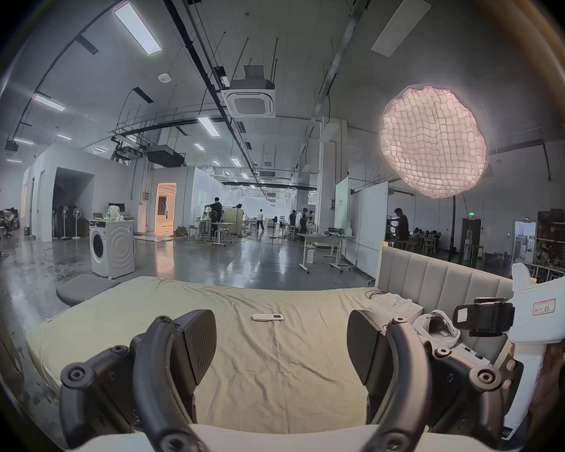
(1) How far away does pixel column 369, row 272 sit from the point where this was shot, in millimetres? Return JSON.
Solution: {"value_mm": 3161}
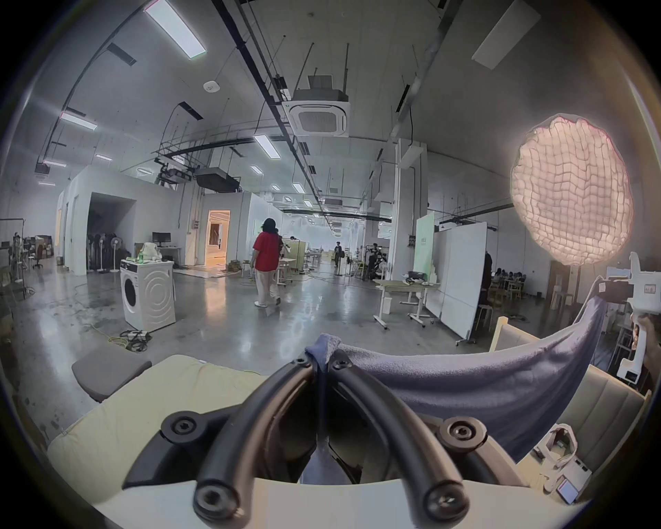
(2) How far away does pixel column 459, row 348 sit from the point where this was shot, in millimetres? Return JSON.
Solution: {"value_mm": 2185}
